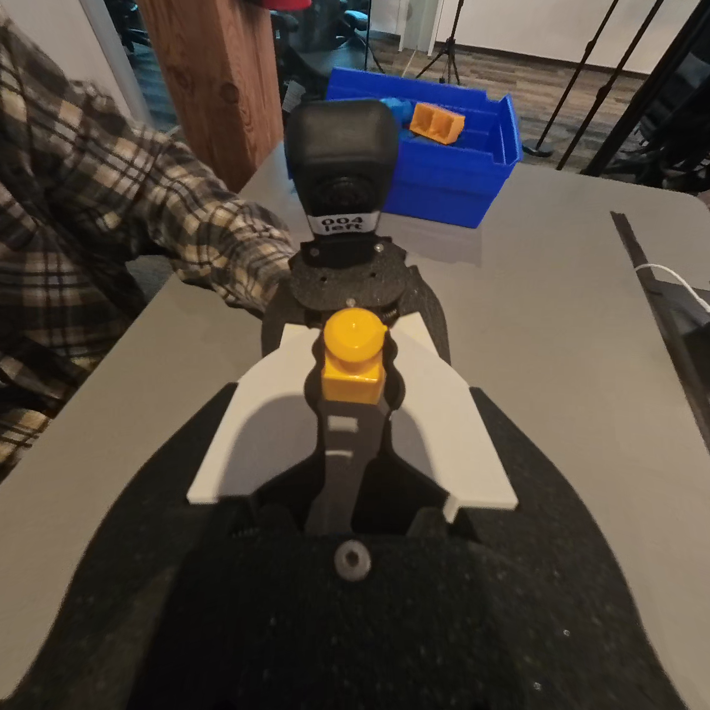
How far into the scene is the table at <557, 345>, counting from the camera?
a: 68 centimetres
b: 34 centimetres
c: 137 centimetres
b
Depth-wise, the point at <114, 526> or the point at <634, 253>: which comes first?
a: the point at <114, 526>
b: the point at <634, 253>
a
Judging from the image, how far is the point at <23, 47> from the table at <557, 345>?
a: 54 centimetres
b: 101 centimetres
a
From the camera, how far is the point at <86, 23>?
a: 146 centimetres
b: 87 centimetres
a
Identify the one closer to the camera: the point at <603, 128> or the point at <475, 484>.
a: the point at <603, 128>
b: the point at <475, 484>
b
